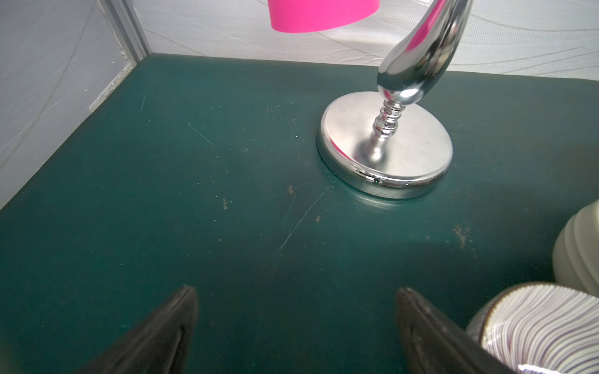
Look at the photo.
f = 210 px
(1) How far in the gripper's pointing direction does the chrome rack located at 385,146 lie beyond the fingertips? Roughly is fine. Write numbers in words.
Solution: Fourteen centimetres.
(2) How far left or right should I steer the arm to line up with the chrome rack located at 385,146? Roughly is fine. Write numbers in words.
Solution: Nine centimetres to the right.
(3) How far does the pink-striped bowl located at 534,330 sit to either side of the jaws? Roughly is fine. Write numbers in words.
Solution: Thirteen centimetres to the right.
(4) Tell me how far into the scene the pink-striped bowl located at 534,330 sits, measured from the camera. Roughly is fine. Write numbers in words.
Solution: Eleven centimetres.
